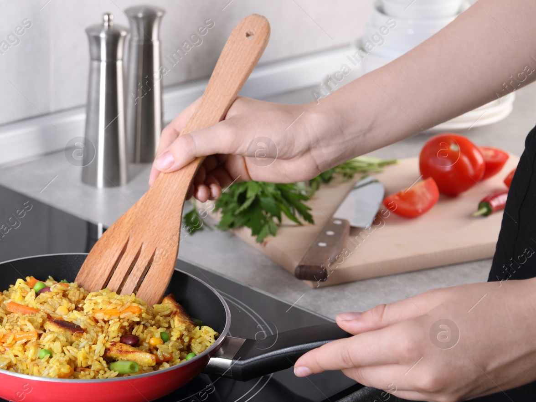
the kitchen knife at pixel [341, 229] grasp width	2.4 cm
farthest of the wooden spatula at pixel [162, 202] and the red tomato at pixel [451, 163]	The red tomato
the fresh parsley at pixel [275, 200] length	22.0 cm
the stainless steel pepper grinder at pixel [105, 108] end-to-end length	18.9 cm
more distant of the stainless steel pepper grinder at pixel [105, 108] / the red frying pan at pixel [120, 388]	The stainless steel pepper grinder
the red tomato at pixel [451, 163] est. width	7.0 cm
